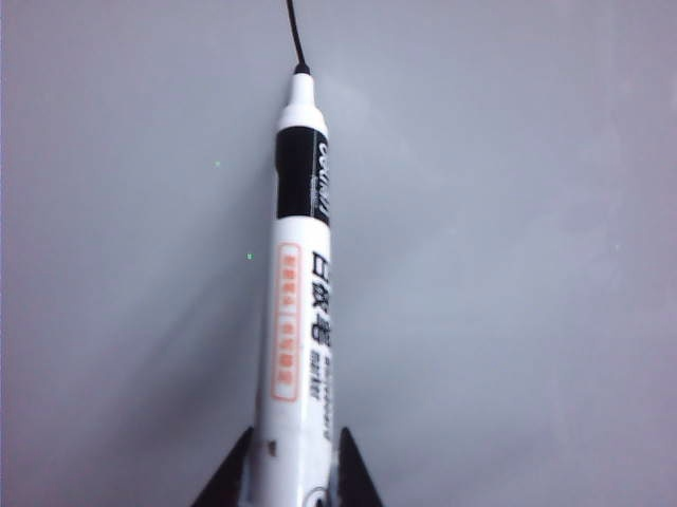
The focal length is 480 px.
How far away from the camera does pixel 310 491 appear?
7.9 cm

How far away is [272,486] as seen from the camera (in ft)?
0.26

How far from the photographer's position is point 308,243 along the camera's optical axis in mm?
101

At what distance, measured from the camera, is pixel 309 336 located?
0.09 meters

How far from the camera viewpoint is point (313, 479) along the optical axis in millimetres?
80

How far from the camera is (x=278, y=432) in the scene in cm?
8.3

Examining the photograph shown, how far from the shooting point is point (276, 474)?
0.259 feet

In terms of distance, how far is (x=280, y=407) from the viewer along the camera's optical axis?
85mm

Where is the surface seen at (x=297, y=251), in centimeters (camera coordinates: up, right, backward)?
(0.0, -1.0, -9.9)
